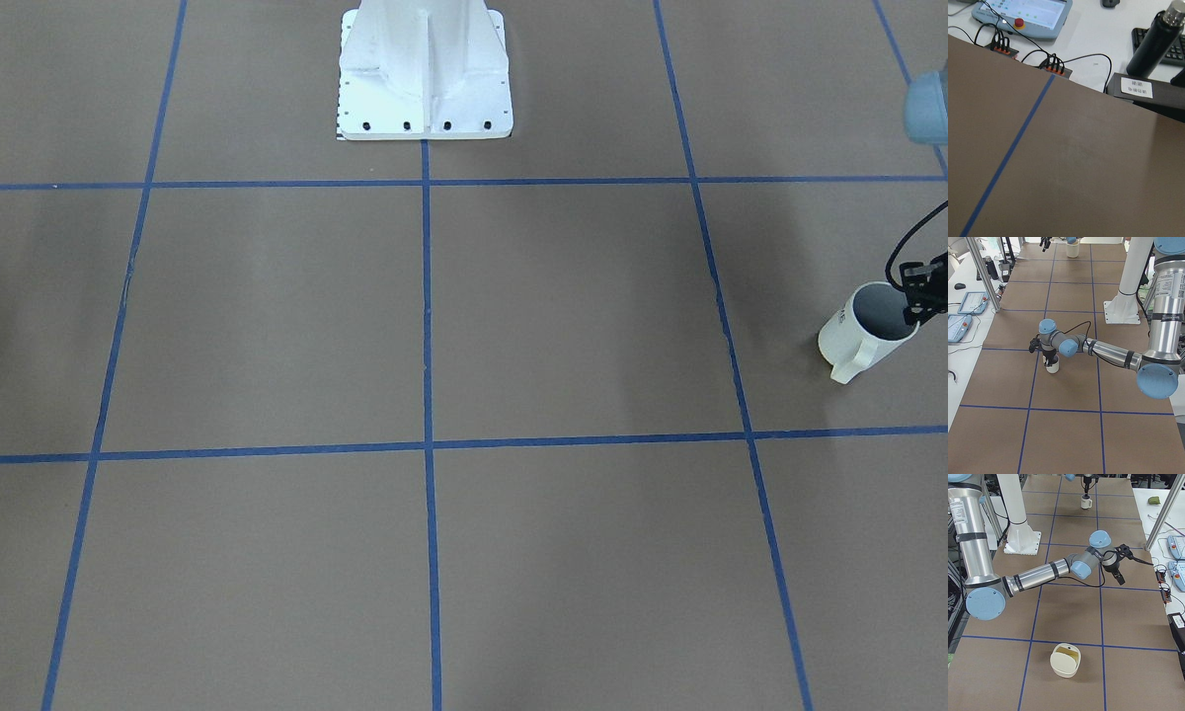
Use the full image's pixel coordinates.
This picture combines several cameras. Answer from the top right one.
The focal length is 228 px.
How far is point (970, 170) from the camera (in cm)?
41.3
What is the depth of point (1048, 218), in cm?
38.7
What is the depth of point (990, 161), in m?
0.423
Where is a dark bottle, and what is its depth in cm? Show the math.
Position in the image: (1158, 41)
Edge pixels: (1147, 32), (1170, 46)
Apparent size = √((1170 - 1147)² + (46 - 32)²) = 27 px
True size ≈ 6.2 cm
Depth = focal length × true size / apparent size = 228 × 6.2 / 27 = 52.4 cm
